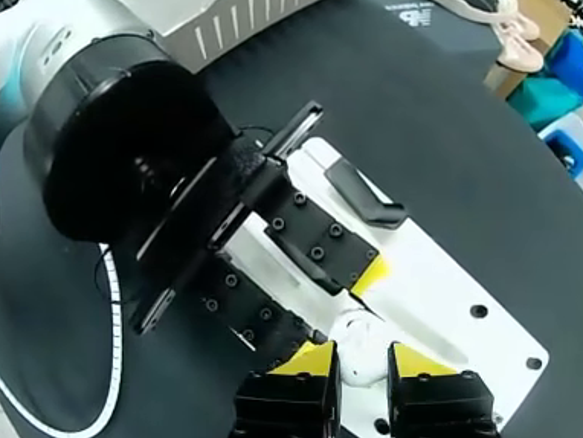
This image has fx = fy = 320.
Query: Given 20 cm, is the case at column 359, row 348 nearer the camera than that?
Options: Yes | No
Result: Yes
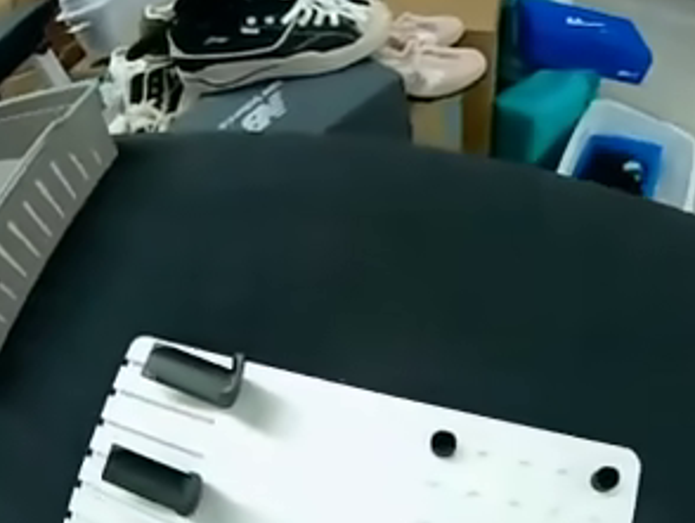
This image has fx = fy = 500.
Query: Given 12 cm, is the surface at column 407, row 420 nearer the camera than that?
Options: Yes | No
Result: No
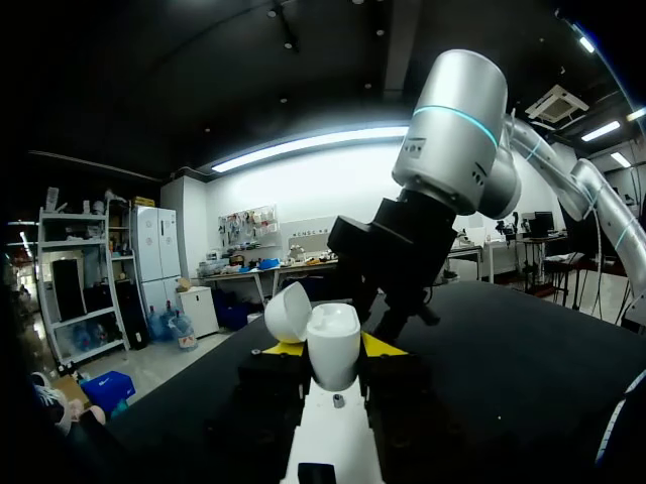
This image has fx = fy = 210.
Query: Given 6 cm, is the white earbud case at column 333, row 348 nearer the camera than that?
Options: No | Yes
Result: No
